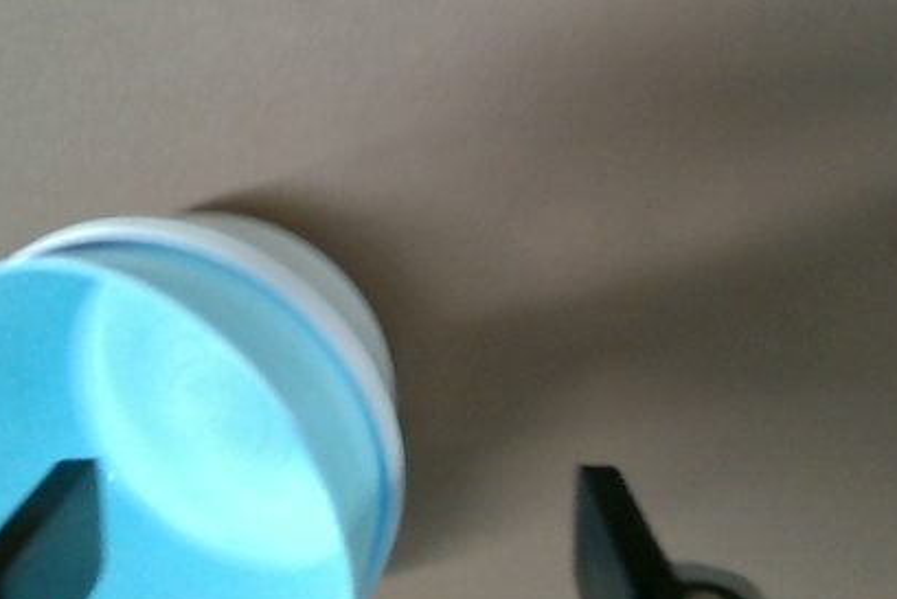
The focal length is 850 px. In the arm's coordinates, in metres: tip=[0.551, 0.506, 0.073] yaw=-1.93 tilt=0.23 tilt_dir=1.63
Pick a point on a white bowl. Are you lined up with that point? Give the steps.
White bowl: pixel (341, 297)
Going straight down, the gripper lands at: (417, 334)
Error right in the picture ≈ -0.018 m
Error up in the picture ≈ 0.015 m
Picture right, in the arm's axes = (cos(yaw), sin(yaw)) = (cos(-1.93), sin(-1.93)) = (-0.352, -0.936)
Picture up, in the arm's axes = (-sin(yaw), cos(yaw)) = (0.936, -0.352)
Move = error right · picture right + error up · picture up = -0.018 · (-0.352, -0.936) + 0.015 · (0.936, -0.352) = (0.020, 0.012) m
New position = tip + move = (0.551, 0.506) + (0.020, 0.012) = (0.571, 0.518) m
Distance to move = √(0.020² + 0.012²) = 0.023 m
Lined up (within 0.02 m)? 0.023 ≥ 0.02, so no
